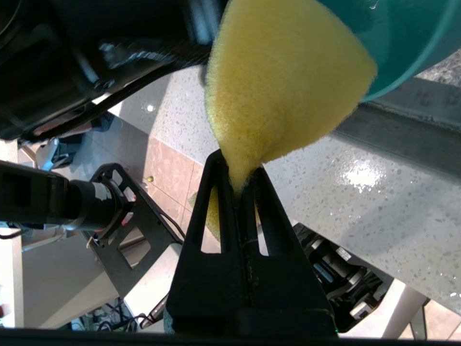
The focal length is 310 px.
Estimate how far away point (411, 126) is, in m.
0.391
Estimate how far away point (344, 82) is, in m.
0.111
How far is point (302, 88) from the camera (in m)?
0.104
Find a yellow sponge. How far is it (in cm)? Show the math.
Location: (292, 69)
Edge pixels: (207, 115), (342, 23)
Apparent span = √((342 - 207)² + (115 - 23)²) = 163 px
Real span ≈ 5.7 cm
Distance from the camera = focal length · real span / apparent span = 310 · 5.7 / 163 = 10.8 cm
